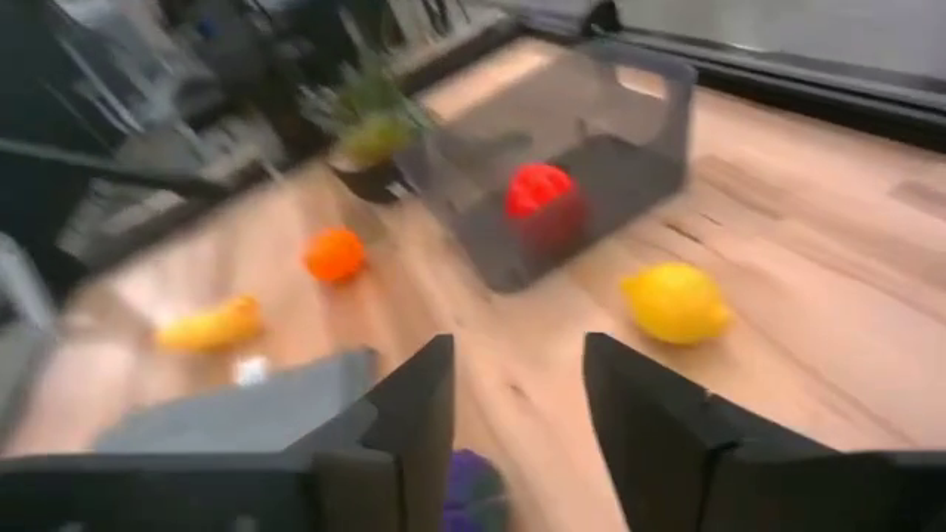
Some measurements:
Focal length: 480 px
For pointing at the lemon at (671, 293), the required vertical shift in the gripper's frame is down.
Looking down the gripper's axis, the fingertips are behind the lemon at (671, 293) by 13.1 centimeters.
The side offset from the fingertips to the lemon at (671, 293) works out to 9.0 centimeters to the right.
